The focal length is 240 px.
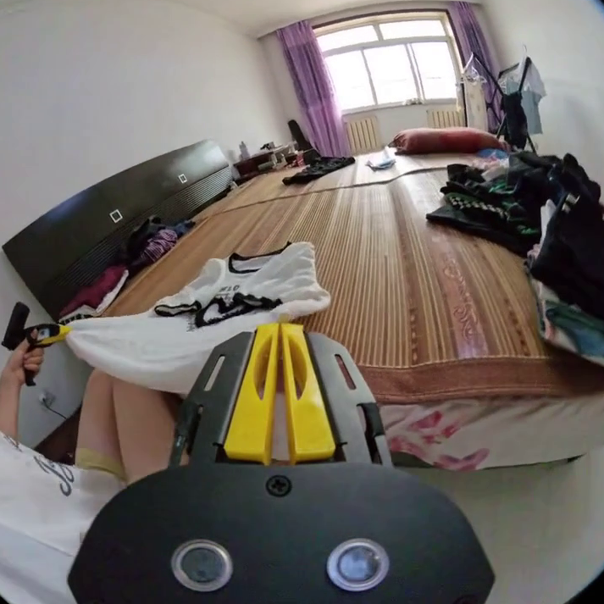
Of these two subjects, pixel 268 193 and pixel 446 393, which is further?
pixel 268 193

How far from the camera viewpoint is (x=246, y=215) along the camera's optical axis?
4.382 ft

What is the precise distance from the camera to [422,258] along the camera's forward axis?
0.581 meters

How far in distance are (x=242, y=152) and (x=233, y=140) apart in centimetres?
23.4

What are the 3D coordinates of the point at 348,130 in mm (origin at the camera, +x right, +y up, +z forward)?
(1024, 3485, 4115)

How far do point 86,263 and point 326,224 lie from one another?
1599 millimetres

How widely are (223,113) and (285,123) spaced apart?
2074mm

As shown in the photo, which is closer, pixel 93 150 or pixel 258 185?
pixel 93 150

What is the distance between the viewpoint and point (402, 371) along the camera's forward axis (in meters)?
0.387

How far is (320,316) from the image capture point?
1.820 feet

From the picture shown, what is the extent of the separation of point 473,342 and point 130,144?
251.9cm

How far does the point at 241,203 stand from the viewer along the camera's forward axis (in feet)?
5.272

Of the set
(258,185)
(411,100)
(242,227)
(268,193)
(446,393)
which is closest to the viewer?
(446,393)

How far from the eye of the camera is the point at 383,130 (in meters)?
3.918

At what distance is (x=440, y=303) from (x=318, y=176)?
4.863ft

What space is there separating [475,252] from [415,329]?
0.301m

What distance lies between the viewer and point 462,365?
334 millimetres

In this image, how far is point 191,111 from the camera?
201.8cm

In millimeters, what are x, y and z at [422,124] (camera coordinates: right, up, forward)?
(2438, 3425, 3571)

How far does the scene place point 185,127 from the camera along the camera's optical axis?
1974 millimetres

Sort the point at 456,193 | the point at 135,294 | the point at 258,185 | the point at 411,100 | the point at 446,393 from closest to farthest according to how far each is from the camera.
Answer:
the point at 446,393 → the point at 456,193 → the point at 135,294 → the point at 258,185 → the point at 411,100

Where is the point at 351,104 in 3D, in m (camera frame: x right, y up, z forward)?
(1.098, 3.954, 3.789)

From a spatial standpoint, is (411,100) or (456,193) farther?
(411,100)
